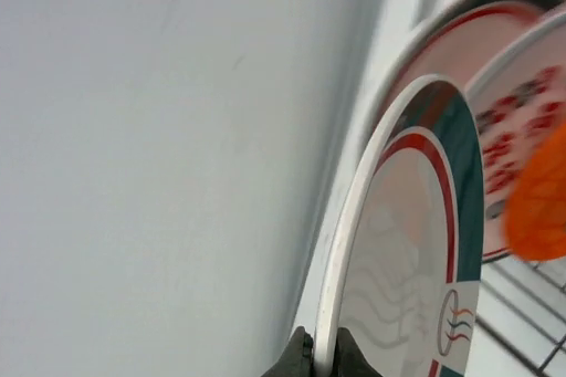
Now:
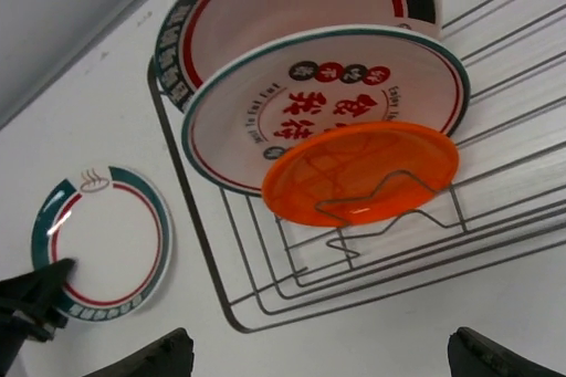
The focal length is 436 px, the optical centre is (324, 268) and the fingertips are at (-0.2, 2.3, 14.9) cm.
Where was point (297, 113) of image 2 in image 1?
[496, 161]
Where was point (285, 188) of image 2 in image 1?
[527, 232]
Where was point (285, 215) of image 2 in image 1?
[541, 256]
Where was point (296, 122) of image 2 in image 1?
[500, 170]
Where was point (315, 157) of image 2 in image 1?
[533, 189]
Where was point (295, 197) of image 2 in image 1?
[541, 235]
